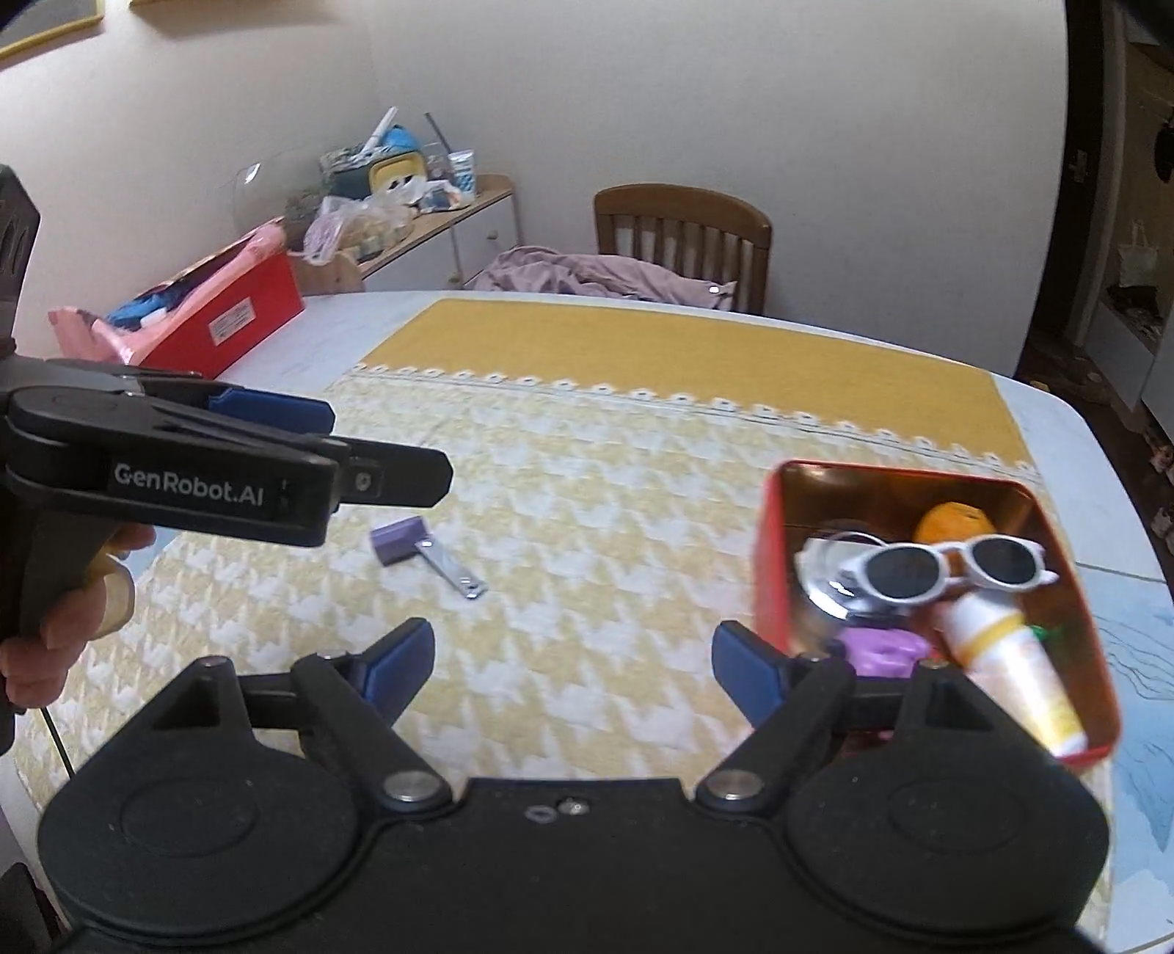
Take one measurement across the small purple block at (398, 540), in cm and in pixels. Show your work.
True span ≈ 3.7 cm
Opposite edges: (374, 550), (427, 530)
Span in pixels = √((427 − 374)² + (550 − 530)²) = 57 px
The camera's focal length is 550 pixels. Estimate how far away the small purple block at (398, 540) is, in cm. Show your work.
Distance = focal length × true span / span in pixels = 550 × 3.7 / 57 = 35.7 cm
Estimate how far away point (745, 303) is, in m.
1.021
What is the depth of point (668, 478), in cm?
38.3
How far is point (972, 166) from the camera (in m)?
0.763
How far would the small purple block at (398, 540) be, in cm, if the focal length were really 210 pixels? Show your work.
Distance = focal length × true span / span in pixels = 210 × 3.7 / 57 = 13.6 cm
